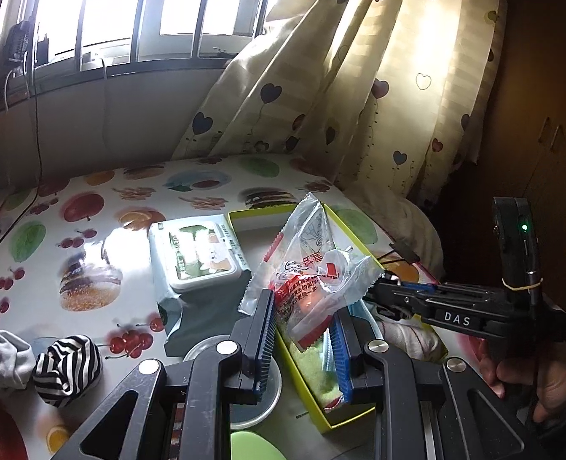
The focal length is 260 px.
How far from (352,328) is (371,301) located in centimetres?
16.5

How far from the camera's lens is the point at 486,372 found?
139mm

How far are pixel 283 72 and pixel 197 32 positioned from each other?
0.22 meters

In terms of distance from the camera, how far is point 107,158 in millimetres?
488

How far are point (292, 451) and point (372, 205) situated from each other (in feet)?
2.12

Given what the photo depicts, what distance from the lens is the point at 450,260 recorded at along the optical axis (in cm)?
88.3

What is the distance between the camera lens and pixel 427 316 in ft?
0.53

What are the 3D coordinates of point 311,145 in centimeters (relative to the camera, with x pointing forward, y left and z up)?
(68.9, -7.8, 23.5)

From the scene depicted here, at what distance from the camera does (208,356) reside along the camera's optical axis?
0.07 metres

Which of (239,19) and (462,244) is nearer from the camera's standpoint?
(239,19)

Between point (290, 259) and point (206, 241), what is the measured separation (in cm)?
14.2

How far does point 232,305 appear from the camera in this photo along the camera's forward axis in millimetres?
211

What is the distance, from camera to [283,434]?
0.546ft

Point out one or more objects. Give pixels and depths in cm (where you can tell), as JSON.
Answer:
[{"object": "grey sock", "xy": [4, 358]}, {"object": "clear round lid", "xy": [264, 408]}, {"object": "fruit-print tablecloth", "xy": [90, 211], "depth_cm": 34.8}]

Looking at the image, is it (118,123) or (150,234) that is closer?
(150,234)

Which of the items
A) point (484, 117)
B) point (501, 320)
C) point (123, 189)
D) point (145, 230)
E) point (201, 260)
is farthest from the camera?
point (484, 117)

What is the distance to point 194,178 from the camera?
468 mm

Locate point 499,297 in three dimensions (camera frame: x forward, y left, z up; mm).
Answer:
(135, -157, -49)
